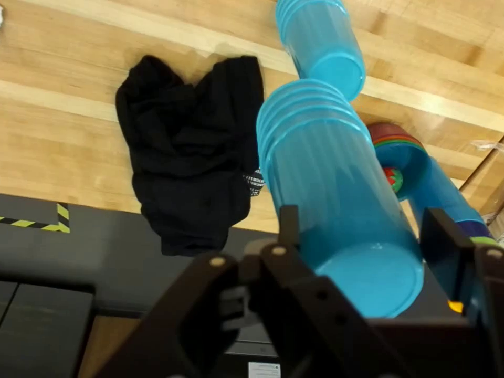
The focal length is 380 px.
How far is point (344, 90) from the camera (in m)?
0.320
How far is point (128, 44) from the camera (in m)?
0.448
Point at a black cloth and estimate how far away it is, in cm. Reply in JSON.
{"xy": [187, 124], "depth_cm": 44.9}
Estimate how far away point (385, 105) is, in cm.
53.9
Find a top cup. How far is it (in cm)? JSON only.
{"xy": [318, 40], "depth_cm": 32.0}
